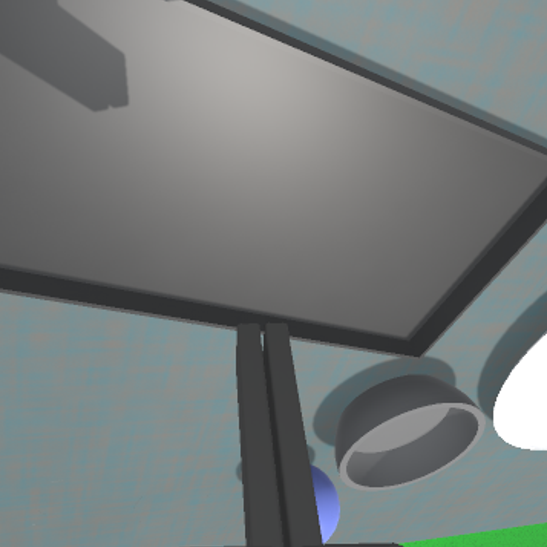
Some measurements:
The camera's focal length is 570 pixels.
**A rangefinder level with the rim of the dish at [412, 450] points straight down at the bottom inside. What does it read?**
17 millimeters

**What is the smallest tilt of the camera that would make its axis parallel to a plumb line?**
46 deg

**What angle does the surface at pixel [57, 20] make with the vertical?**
90 deg

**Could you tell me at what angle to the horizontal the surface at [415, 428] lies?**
0 deg

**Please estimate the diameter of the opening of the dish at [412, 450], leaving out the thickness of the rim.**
69 millimeters

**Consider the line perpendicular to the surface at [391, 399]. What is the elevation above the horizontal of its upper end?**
17 deg

